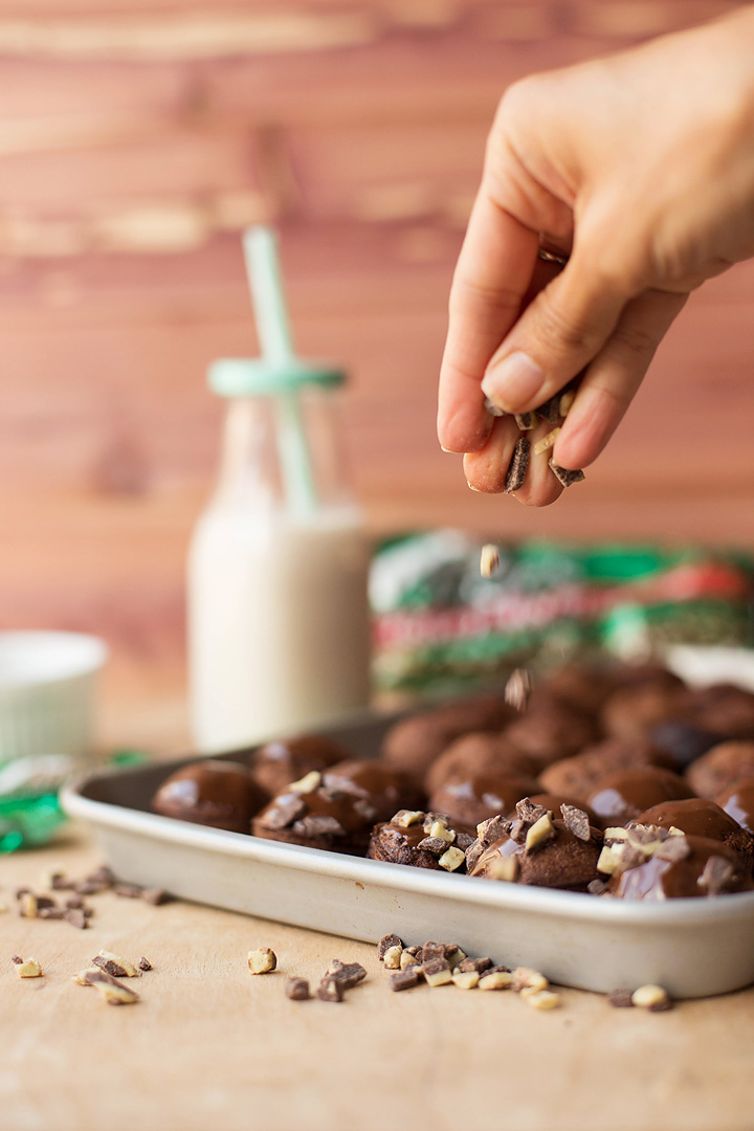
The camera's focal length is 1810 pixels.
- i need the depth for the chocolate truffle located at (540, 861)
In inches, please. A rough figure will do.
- 19 inches
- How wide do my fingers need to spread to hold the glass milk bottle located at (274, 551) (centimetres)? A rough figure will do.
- 7 centimetres
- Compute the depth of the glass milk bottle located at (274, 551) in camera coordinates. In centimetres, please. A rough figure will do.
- 72 centimetres
